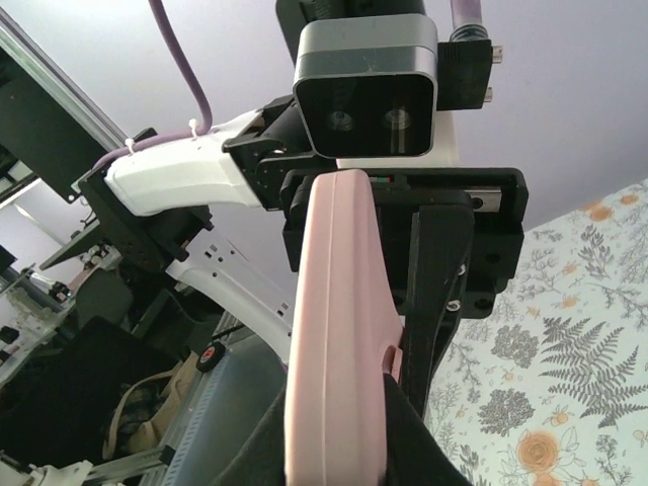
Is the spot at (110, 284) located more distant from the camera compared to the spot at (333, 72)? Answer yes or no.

yes

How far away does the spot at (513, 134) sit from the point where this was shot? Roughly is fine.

65 centimeters

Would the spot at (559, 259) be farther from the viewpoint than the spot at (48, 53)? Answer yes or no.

no

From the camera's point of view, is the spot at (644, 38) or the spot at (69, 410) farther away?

the spot at (69, 410)

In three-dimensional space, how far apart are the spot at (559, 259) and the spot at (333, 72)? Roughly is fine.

57 centimeters

